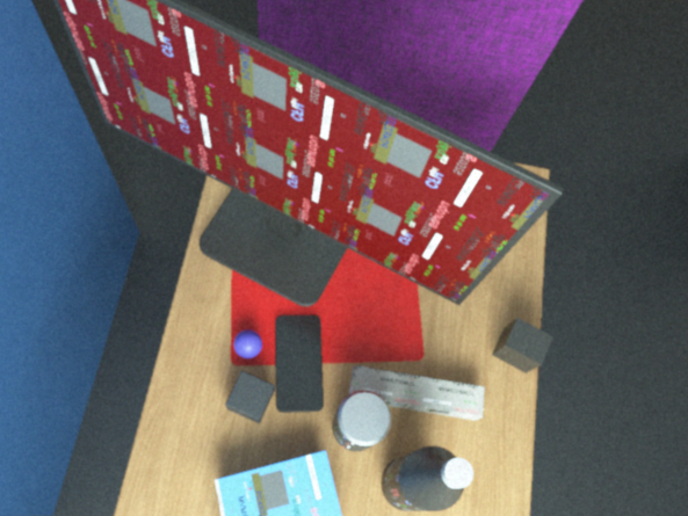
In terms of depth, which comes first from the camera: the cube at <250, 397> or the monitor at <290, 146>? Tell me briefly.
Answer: The monitor, by the look of it.
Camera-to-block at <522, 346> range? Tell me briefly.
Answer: Depth: 102.8 centimeters.
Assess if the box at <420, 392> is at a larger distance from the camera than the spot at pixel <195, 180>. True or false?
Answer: false
